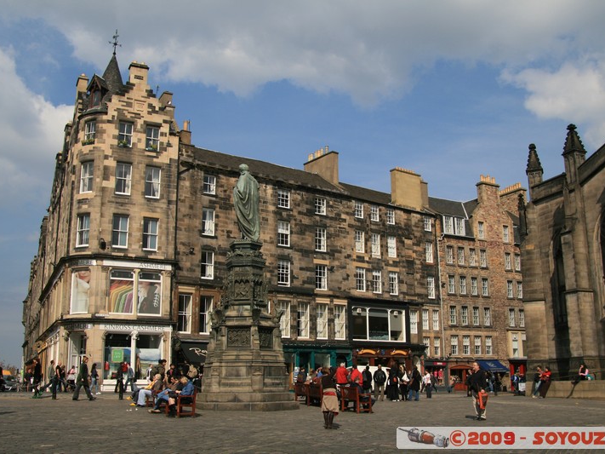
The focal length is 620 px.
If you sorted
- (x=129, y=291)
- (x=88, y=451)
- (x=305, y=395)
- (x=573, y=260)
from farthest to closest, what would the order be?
(x=129, y=291) > (x=573, y=260) > (x=305, y=395) > (x=88, y=451)

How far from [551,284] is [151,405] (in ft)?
73.9

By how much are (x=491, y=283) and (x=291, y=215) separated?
22.2m

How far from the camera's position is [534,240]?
3416 centimetres

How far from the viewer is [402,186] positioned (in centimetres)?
5101

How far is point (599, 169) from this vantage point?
3020 centimetres

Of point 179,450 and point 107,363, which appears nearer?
point 179,450

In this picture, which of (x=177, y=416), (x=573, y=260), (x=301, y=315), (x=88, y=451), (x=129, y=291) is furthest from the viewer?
(x=301, y=315)

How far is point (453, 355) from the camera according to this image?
51.2m

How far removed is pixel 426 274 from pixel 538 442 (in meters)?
40.7

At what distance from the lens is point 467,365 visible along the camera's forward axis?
5065 cm

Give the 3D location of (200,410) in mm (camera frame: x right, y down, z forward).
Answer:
(-2974, 5358, 18291)

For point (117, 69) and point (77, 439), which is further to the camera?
point (117, 69)

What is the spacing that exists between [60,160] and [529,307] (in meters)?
36.4

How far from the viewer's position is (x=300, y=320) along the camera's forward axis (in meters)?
41.6

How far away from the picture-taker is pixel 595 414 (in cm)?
1686

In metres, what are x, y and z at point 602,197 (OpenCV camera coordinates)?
(14.55, -1.44, 29.96)

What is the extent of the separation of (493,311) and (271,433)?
150 feet

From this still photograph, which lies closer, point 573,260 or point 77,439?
point 77,439

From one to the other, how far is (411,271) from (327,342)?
1047 cm

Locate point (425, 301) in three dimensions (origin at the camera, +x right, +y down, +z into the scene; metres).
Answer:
(9.71, 5.86, 49.29)

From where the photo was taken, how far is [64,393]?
31.6 meters

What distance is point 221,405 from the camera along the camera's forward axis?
59.7ft
